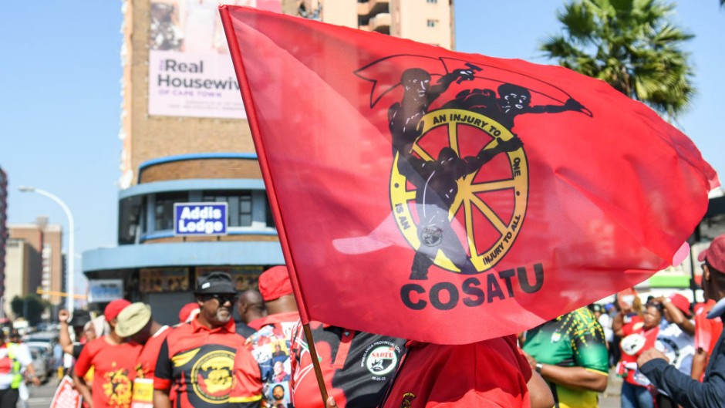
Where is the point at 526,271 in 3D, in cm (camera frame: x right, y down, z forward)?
(58, 24, 317)

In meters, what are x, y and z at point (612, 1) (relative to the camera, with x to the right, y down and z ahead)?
(4.85, -3.93, 17.42)

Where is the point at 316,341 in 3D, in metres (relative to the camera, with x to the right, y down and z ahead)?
(-0.22, 0.65, 4.27)

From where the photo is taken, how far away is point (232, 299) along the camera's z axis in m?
6.73

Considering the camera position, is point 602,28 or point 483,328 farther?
point 602,28

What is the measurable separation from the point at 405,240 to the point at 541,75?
3.43 feet

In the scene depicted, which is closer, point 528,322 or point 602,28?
point 528,322

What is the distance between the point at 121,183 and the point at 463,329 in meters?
50.0

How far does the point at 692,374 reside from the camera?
18.6 ft

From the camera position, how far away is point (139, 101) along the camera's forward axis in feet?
166

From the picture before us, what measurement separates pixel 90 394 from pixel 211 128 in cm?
4371

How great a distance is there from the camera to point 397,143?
334 cm

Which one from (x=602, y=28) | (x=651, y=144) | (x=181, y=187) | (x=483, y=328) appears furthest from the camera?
(x=181, y=187)

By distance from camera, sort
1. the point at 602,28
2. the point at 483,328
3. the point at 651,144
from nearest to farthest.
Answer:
the point at 483,328 → the point at 651,144 → the point at 602,28

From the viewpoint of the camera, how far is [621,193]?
11.2 ft

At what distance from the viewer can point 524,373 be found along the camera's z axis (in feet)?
10.5

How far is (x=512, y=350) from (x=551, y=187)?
0.62m

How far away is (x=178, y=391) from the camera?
6277 mm

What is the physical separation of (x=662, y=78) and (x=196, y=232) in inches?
963

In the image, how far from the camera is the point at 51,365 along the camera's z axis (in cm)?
3744

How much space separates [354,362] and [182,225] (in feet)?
113

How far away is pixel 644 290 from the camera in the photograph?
28594mm
